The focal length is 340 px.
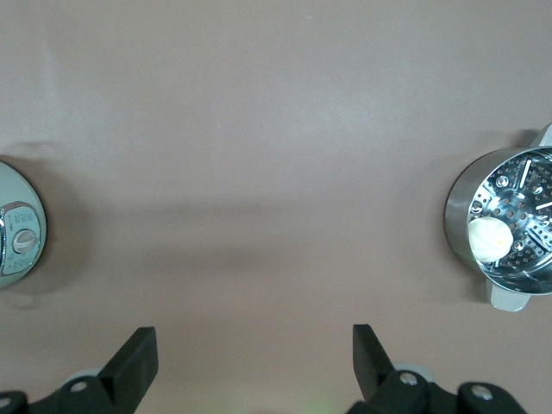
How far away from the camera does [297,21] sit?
1.820ft

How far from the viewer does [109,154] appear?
0.602m

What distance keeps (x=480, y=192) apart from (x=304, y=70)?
1.243 feet

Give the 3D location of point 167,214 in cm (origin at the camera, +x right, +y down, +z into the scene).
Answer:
(-20.4, 1.1, 61.5)

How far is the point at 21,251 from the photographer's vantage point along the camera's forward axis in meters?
0.539

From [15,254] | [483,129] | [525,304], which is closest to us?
[15,254]

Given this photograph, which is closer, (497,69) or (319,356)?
(497,69)

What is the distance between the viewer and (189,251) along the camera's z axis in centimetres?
62.5

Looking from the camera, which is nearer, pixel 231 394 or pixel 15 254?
pixel 15 254

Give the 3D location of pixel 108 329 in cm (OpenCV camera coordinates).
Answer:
(-33.7, 23.9, 65.6)

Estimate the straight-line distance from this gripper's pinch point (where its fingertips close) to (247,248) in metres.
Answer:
0.459

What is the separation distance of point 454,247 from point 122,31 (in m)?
0.690

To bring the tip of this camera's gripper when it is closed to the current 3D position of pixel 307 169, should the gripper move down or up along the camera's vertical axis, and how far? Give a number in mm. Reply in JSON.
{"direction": "up", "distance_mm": 129}

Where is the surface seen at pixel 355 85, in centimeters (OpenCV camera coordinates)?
(13.2, -20.9, 56.7)

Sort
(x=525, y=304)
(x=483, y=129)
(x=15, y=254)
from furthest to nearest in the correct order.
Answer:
(x=525, y=304) > (x=483, y=129) > (x=15, y=254)

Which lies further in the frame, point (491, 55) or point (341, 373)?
point (341, 373)

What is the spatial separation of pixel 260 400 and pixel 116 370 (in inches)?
25.46

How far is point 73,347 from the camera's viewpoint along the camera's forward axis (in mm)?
665

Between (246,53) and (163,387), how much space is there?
662mm

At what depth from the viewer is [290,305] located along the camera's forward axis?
2.082ft

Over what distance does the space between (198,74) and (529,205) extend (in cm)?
62.4

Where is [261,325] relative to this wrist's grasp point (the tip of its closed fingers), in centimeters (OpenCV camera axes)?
(-2.1, 16.6, 47.9)

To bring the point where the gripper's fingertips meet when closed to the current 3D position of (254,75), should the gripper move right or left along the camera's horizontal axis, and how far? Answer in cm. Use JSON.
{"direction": "left", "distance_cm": 3.1}

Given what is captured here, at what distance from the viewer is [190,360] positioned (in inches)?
25.99

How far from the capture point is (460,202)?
0.560 m

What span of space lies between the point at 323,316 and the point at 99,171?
49.6 cm

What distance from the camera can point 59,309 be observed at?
2.142ft
